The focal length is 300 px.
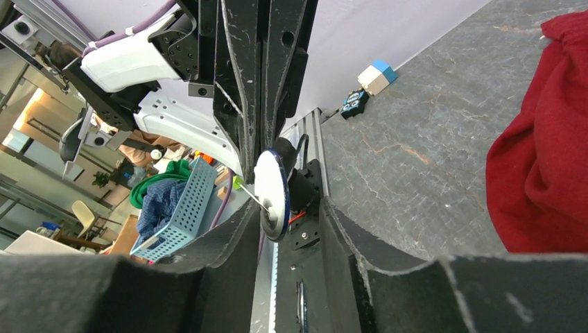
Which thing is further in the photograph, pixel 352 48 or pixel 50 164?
pixel 50 164

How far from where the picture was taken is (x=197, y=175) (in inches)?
34.58

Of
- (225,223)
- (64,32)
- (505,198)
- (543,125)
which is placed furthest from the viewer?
(64,32)

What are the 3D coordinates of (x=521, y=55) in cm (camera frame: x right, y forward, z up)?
(32.6, 42.4, 15.9)

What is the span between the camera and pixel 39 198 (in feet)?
14.074

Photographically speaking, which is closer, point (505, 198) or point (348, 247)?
point (348, 247)

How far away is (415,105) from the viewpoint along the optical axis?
1.697ft

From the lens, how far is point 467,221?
1.092 feet

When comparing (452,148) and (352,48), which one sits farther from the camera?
(352,48)

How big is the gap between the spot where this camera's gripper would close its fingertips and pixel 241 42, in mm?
89

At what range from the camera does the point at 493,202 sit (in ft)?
1.019

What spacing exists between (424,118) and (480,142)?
0.113 m

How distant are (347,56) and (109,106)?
500mm

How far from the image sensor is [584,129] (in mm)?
252

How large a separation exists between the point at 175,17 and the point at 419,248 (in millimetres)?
375

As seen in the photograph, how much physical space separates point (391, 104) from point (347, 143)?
10.9cm

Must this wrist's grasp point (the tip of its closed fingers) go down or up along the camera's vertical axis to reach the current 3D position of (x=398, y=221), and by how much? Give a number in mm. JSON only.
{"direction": "down", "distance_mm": 55}

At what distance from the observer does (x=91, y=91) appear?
42.7 centimetres

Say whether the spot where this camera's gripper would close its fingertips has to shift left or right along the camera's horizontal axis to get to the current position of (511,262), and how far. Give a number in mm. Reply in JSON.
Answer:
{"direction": "right", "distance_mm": 26}

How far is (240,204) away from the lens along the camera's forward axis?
0.731 metres

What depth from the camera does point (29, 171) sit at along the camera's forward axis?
4.217m

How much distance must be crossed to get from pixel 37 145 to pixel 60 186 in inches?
26.12

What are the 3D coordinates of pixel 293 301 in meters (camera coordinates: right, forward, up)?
(0.002, 0.429, -0.192)

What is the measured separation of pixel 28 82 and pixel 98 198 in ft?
6.080

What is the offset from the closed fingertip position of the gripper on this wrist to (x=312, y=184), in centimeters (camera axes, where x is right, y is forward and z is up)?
(3.8, 39.7, -1.4)

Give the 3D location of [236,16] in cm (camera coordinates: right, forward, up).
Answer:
(-3.0, 16.0, 8.1)

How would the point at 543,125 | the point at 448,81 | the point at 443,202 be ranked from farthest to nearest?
1. the point at 448,81
2. the point at 443,202
3. the point at 543,125
